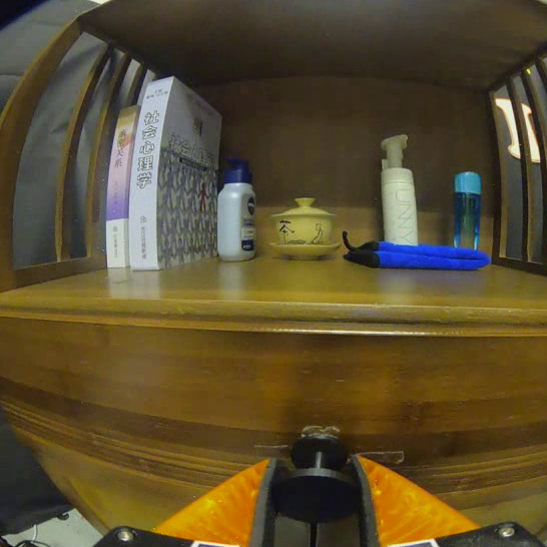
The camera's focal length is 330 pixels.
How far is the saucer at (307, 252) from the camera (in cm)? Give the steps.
Physical size ≈ 6.6 cm
Edges: (277, 251), (334, 251)
Size in pixels = 334 - 277 = 57 px
Distance = focal length × physical size / size in pixels = 330 × 6.6 / 57 = 38.2 cm
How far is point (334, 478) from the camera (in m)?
0.11
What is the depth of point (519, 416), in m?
0.15
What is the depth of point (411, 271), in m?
0.29
